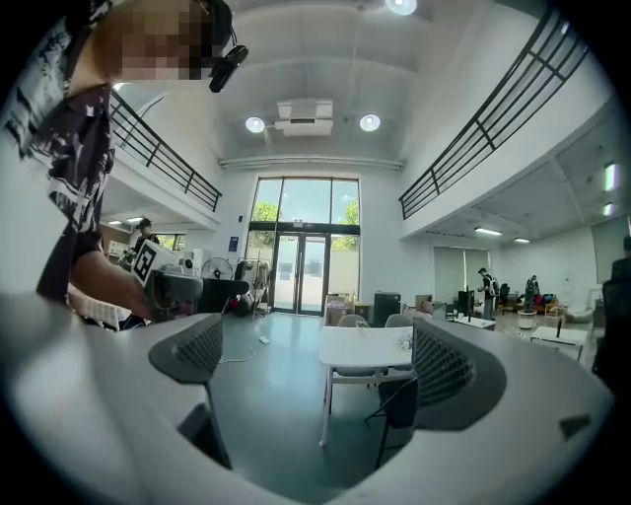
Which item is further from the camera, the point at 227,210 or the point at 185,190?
the point at 227,210

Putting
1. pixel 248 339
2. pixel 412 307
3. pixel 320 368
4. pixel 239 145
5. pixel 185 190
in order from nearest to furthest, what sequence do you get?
pixel 320 368, pixel 248 339, pixel 185 190, pixel 412 307, pixel 239 145

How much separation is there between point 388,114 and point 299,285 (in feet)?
19.644

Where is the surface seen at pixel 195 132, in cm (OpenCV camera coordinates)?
(-347.3, -335.0, 304.9)

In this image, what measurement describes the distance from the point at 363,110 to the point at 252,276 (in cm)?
579.8

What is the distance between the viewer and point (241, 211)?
458.1 centimetres

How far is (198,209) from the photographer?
3497mm

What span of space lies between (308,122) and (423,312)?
607.0 cm

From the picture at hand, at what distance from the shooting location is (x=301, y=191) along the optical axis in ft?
16.281

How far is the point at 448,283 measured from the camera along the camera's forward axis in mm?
3957

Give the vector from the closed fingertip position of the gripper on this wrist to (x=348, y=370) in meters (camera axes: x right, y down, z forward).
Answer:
(0.289, 0.941, 0.857)

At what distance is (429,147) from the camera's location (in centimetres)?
283.8

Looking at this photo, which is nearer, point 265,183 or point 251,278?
point 251,278

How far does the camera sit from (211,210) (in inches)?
172.73

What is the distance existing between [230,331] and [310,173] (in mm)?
5030

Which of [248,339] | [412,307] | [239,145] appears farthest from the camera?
[239,145]

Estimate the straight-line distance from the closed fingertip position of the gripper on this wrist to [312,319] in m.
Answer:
4.263

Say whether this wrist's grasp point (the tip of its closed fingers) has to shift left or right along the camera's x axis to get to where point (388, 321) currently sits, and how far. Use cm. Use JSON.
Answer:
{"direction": "right", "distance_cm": 84.1}

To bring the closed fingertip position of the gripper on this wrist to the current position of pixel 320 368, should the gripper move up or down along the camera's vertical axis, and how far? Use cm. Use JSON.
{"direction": "down", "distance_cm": 159.1}

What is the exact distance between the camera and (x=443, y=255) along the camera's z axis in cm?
414.3

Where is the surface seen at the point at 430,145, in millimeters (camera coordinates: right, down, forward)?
(3019, -2583, 2793)

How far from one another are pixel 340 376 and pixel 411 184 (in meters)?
5.013

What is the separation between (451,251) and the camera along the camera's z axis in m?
4.169

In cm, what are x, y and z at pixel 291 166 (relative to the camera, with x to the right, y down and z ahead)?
(-75.7, -277.7, 480.0)

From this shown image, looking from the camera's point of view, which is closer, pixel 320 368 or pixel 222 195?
pixel 320 368

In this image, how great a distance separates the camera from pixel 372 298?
3960 millimetres

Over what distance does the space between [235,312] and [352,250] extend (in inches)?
153.82
